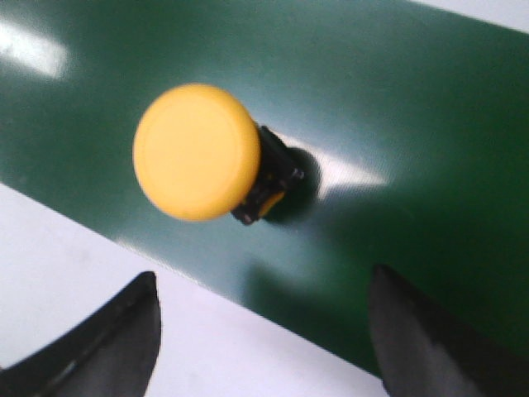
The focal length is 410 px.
Expressed in the hand's own frame, the displacement to the yellow button located at (197,149) is 0.8 inches left, 1.6 inches up and 0.4 inches forward.
